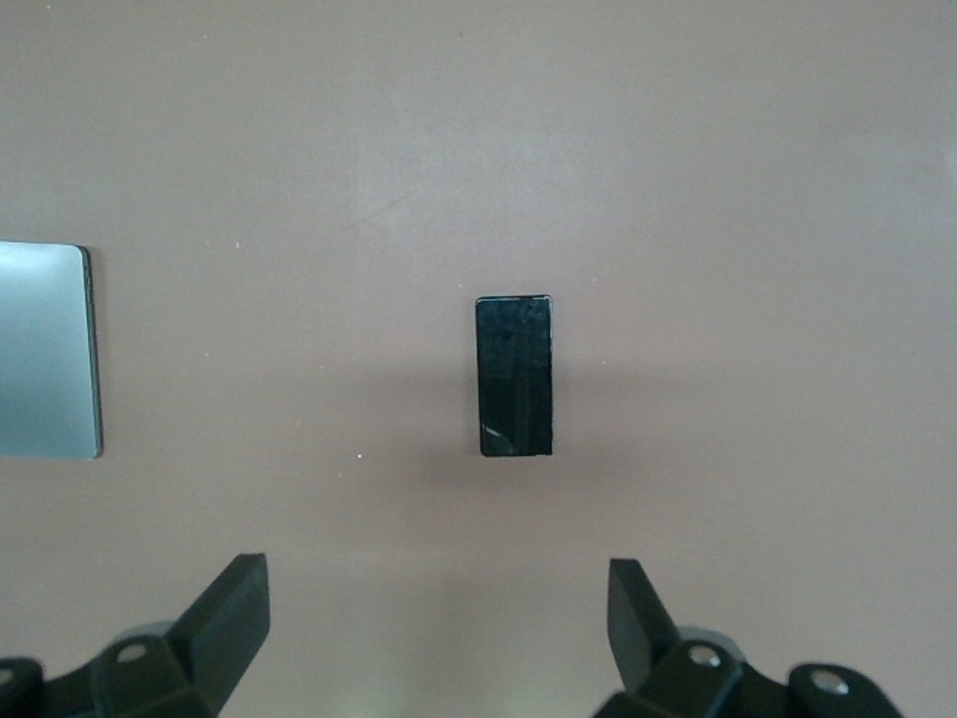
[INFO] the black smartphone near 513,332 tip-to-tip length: 16 centimetres
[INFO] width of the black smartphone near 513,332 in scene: 7 centimetres
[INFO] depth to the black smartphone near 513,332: 56 centimetres
